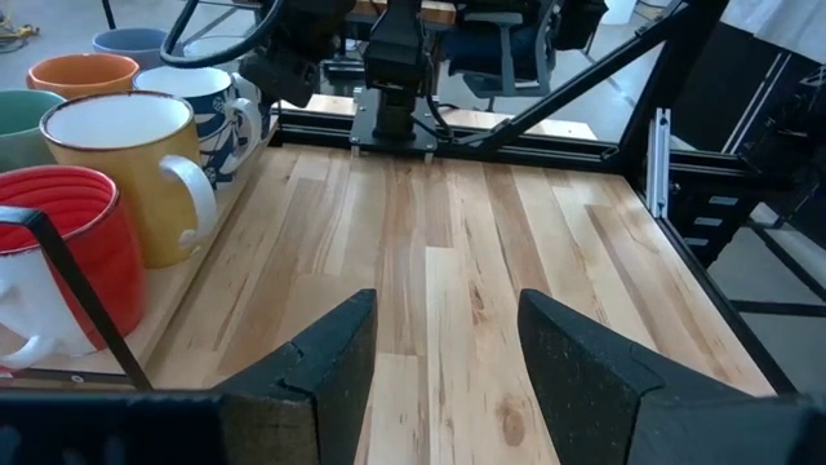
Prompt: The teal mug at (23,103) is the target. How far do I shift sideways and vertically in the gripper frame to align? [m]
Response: left by 0.345 m; up by 0.040 m

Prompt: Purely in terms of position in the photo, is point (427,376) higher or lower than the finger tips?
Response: lower

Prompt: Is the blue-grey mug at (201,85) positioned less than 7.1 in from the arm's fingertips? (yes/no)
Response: no

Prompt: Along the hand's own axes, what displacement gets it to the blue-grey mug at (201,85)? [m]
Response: left by 0.207 m; up by 0.055 m; forward by 0.305 m

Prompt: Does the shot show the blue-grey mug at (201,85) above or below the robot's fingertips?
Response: above

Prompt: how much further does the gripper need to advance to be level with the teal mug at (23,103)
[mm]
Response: 272 mm

